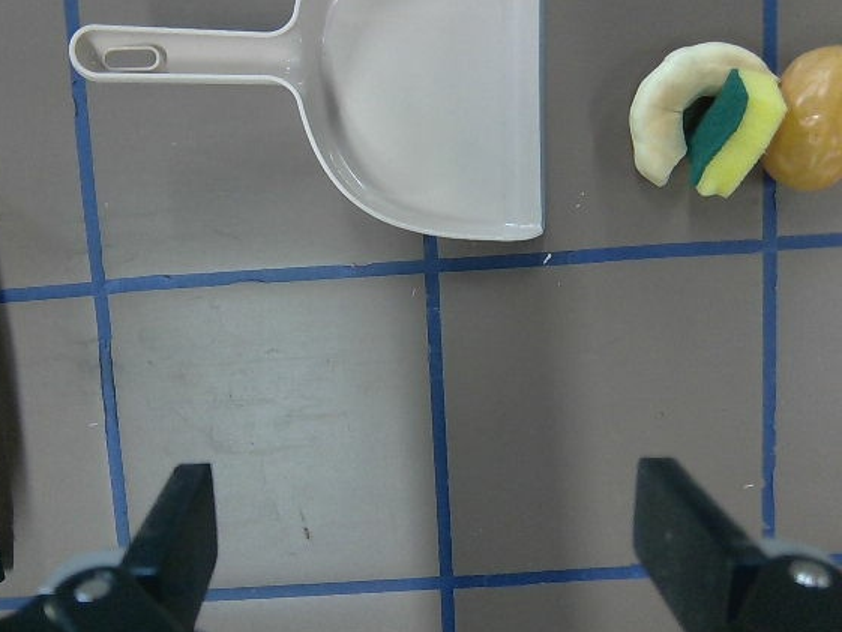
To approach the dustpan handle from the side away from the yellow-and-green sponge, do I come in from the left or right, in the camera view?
Left.
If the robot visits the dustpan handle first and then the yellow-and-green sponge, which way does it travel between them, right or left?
Right.
